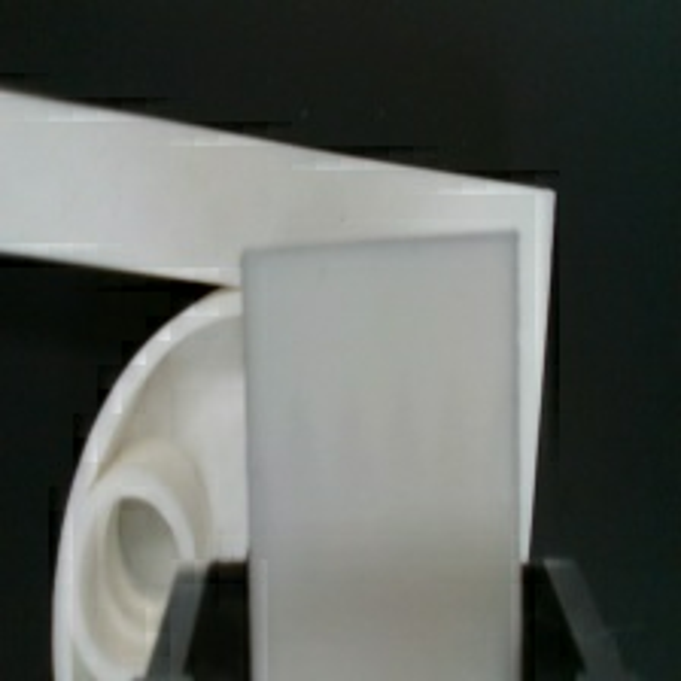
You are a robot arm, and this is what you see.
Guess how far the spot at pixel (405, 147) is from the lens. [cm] 14.7
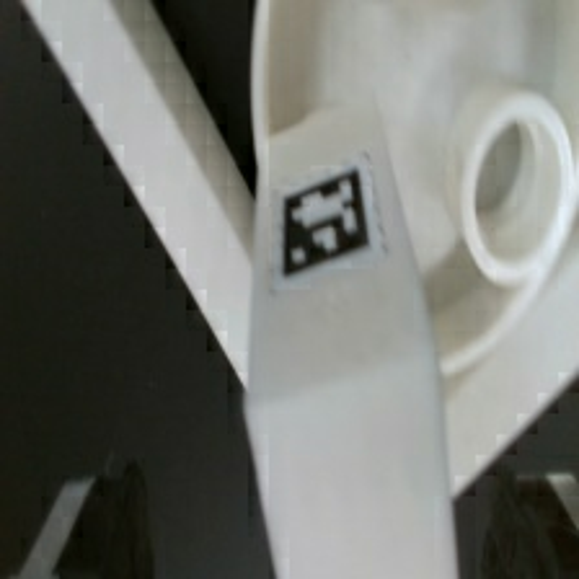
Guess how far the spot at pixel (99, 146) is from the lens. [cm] 16.0
